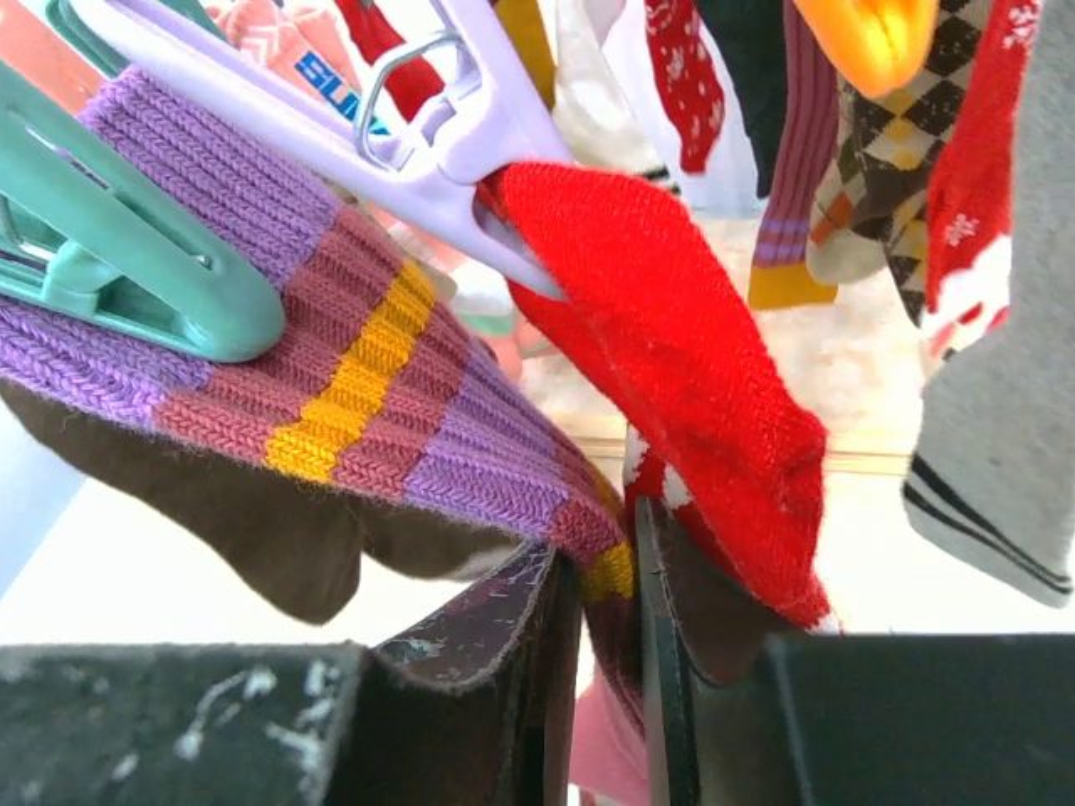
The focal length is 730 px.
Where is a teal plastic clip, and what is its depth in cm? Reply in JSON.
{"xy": [52, 209], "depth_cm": 9.6}
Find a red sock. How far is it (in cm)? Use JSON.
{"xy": [652, 328], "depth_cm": 12.3}
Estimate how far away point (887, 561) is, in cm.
47.9
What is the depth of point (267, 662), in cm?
3.3
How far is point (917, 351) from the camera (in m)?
0.566
